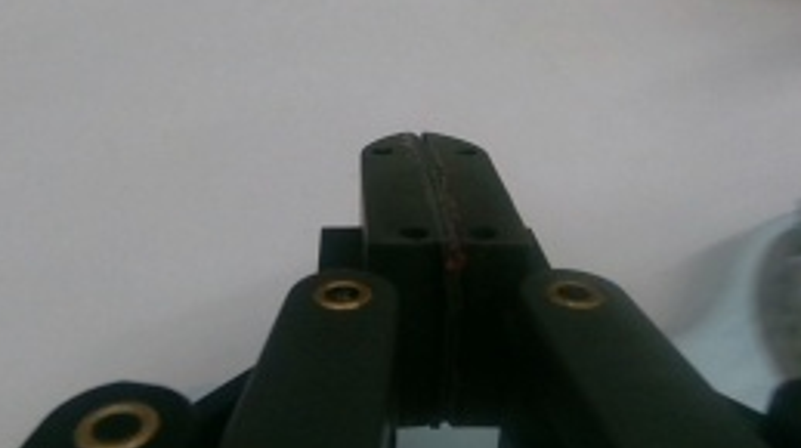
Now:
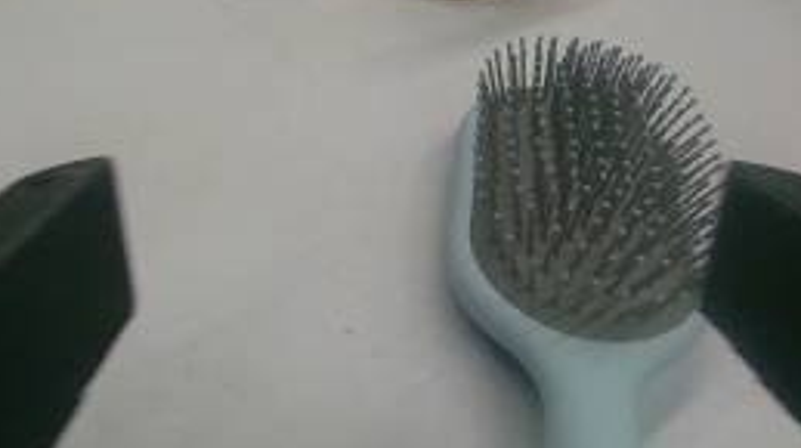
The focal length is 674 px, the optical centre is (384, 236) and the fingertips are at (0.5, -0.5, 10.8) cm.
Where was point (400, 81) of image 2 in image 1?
[716, 120]
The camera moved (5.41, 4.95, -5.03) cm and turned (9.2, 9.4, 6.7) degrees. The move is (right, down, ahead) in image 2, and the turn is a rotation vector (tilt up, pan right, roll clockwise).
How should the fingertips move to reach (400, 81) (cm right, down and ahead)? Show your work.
Match in image 1: (716, 120)
Lens distortion: small
With the camera's turn undone = (716, 120) rotated by (-9.2, -9.4, -6.7) degrees = (575, 204)
Parallax in x = 575 − 400 = 175 px
Pixels from centre = 575 − 384 = 191 px
Depth = (focal length × move right − pixels from centre × move ahead) ÷ parallax = (674 × 5.41 − 191 × (-5.03)) ÷ 175 = (3646.34 − (-960.73)) ÷ 175 = 4607.07 ÷ 175 = 26.3 cm
Right of the camera = (x − centre x) × depth ÷ focal length = (400 − 384) × 26.3 ÷ 674 = 0.6 cm
Down from the camera = (y − centre y) × depth ÷ focal length = (81 − 236) × 26.3 ÷ 674 = -6.0 cm
Offset = (right, down, depth) − fingertips = (0.6, -6.0, 26.3) − (0.5, -0.5, 10.8) = (0.1, -5.5, 15.5) cm
Would closing now pinch that exact spot? no
